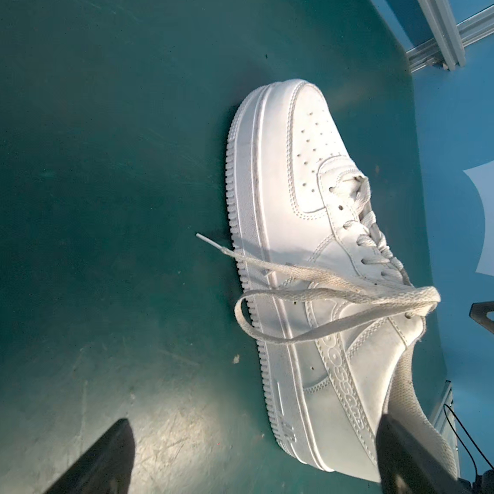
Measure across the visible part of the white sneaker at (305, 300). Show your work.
Actual size ≈ 11.5 cm
Opposite edges: (241, 325), (401, 264)
Size in pixels = sqrt((401 - 241)^2 + (325 - 264)^2) = 171 px
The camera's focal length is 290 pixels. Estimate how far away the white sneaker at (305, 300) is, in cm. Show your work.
Distance = focal length * actual size / size in pixels = 290 * 11.5 / 171 = 19.5 cm
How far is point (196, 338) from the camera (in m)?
0.182
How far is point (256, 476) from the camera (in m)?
0.212
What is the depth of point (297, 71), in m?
0.293
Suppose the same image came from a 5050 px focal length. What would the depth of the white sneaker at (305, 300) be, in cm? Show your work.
Distance = focal length * actual size / size in pixels = 5050 * 11.5 / 171 = 339.6 cm
